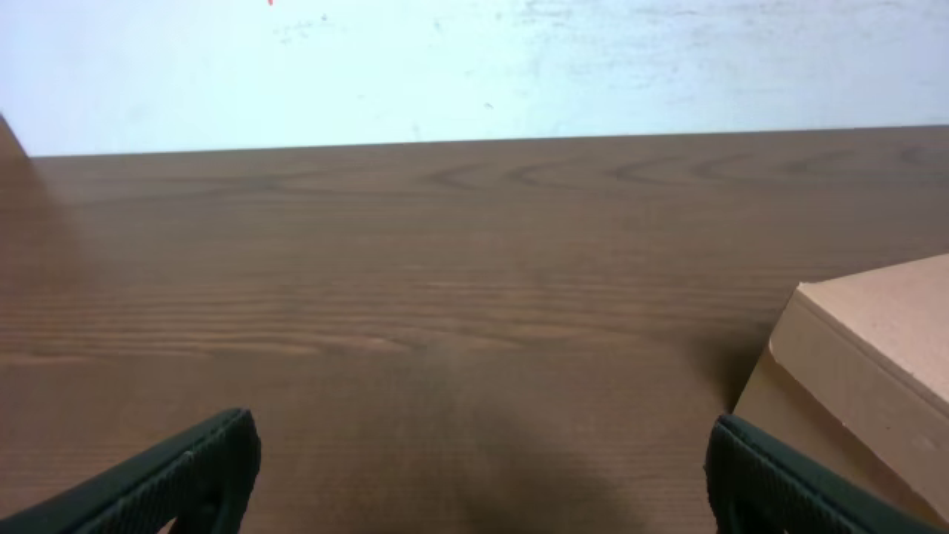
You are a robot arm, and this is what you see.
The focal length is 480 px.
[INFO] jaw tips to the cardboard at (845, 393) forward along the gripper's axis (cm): 8.4
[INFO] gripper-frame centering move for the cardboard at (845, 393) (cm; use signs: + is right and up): +15.3, -6.2
